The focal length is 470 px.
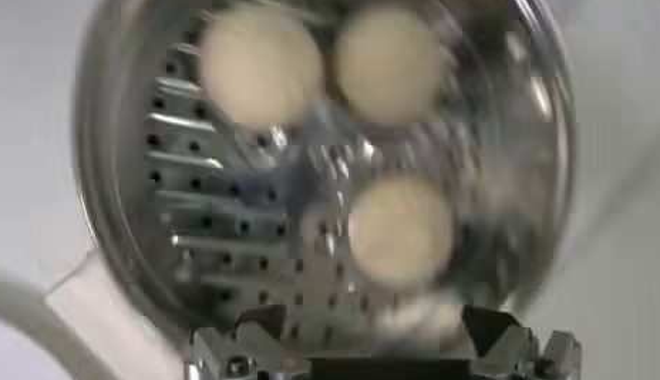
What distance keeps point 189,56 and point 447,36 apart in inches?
7.45

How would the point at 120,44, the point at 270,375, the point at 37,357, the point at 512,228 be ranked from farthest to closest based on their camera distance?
1. the point at 37,357
2. the point at 512,228
3. the point at 120,44
4. the point at 270,375

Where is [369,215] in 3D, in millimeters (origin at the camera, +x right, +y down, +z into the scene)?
(26, 17, 306)

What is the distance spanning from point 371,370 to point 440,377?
0.023 m

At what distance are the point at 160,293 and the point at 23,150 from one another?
21.9cm

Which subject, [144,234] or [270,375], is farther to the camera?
[144,234]

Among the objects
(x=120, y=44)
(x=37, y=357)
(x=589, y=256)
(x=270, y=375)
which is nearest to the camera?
(x=270, y=375)

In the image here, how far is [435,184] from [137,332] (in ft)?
0.718

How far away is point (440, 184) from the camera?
34.9 cm

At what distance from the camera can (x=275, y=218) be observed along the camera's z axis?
0.327 m

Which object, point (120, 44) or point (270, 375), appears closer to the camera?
point (270, 375)

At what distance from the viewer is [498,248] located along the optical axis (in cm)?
32.8

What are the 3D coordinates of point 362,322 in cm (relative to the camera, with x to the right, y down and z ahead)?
(2.4, 9.8, 34.3)

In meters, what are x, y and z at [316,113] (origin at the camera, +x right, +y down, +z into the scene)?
(-0.009, -0.054, 0.332)

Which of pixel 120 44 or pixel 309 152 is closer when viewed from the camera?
pixel 120 44

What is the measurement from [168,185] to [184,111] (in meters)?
0.049

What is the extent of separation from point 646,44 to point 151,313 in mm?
687

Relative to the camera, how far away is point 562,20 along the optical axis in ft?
1.851

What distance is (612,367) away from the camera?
58.7cm

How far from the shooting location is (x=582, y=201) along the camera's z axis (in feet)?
1.901

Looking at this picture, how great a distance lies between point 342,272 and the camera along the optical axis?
34.1cm

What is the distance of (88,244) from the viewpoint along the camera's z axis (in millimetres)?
415

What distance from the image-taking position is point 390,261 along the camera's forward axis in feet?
0.973
